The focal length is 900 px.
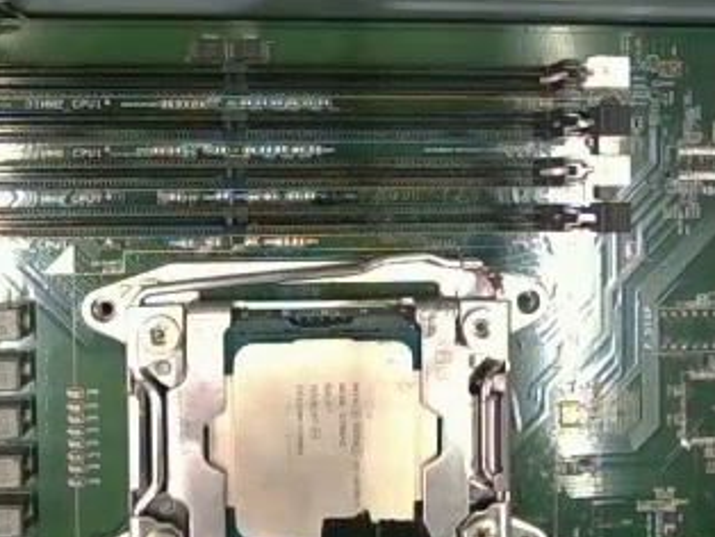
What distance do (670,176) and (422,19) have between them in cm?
6.9

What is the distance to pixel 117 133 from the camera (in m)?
0.193

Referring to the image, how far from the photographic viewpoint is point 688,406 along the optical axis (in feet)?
0.712

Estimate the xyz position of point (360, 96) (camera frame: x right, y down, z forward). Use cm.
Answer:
(0.1, -3.8, 19.9)

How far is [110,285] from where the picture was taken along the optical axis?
19.6 centimetres

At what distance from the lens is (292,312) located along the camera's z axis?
0.196 m

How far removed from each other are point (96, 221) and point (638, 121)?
126 millimetres

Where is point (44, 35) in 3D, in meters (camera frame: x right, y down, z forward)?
(-0.068, -0.051, 0.190)

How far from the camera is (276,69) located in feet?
0.645

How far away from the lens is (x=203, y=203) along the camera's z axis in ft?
0.646

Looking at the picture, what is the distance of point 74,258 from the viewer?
0.195 m

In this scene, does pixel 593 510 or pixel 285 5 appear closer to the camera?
pixel 285 5

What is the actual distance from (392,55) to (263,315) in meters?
0.064

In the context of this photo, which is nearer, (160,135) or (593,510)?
(160,135)

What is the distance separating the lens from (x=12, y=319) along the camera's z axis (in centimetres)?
18.7

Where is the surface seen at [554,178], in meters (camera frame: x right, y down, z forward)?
(0.044, -0.020, 0.203)

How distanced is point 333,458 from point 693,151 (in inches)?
4.31

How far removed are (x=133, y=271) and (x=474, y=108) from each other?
0.084 meters

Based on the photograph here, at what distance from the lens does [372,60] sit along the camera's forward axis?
0.653ft

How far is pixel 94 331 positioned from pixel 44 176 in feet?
0.116
